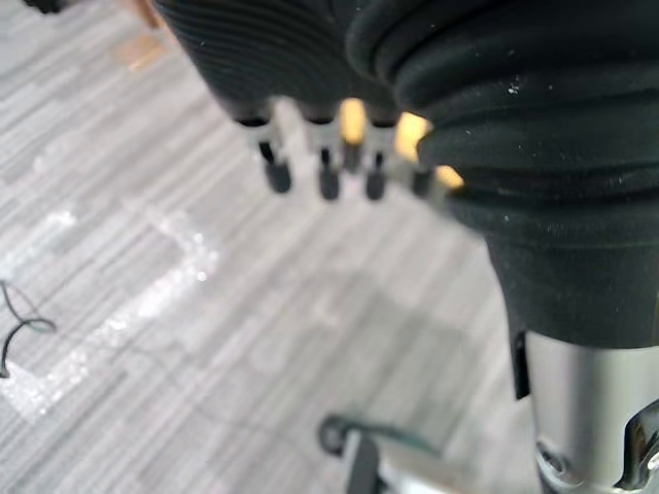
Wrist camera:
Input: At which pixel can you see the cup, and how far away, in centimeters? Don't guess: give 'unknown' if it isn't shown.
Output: unknown
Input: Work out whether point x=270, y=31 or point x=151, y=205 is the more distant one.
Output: point x=151, y=205
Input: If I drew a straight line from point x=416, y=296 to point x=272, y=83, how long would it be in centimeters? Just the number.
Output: 52.8
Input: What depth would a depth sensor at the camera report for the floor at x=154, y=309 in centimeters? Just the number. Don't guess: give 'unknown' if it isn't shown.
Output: 57.9
